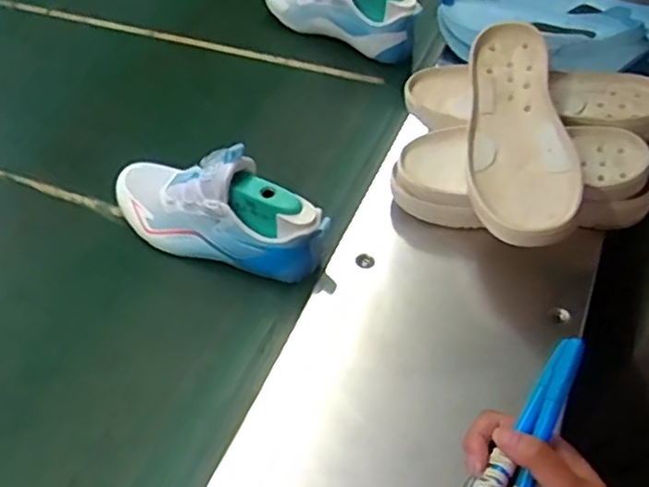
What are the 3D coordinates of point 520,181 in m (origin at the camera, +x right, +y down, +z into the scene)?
(0.175, -0.056, 0.609)

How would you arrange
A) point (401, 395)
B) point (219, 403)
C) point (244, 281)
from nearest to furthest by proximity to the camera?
point (401, 395), point (219, 403), point (244, 281)

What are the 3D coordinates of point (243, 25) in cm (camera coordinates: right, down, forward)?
(-14.4, -38.5, 120.4)

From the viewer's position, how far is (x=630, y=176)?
61.4 centimetres

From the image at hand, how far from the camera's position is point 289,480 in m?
0.521

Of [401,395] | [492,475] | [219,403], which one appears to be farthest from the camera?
[219,403]

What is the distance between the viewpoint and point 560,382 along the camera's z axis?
407 mm

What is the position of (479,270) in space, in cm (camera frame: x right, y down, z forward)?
(15.5, 2.7, 68.6)

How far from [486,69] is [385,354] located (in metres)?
0.317

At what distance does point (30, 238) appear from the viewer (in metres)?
0.735

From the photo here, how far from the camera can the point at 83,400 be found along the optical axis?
24.20 inches

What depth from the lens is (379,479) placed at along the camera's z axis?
1.689ft

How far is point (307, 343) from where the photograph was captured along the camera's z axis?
674mm

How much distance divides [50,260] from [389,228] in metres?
0.355

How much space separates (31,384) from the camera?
24.73 inches

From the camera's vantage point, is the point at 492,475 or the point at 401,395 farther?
the point at 401,395

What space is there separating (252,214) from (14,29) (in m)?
0.598

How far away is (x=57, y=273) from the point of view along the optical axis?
70.6 cm

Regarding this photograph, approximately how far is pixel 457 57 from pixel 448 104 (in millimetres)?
168

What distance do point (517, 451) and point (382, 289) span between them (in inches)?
10.55

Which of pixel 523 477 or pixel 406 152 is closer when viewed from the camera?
pixel 523 477

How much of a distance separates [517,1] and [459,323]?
1.500 feet

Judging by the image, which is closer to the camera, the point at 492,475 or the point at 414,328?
the point at 492,475
